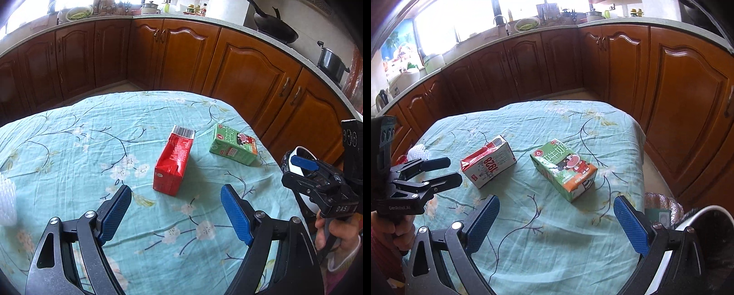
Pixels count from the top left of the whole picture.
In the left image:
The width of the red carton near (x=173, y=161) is 1.2 inches.
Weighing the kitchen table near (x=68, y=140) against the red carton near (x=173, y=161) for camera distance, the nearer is the red carton.
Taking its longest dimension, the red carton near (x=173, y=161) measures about 3.5 inches.
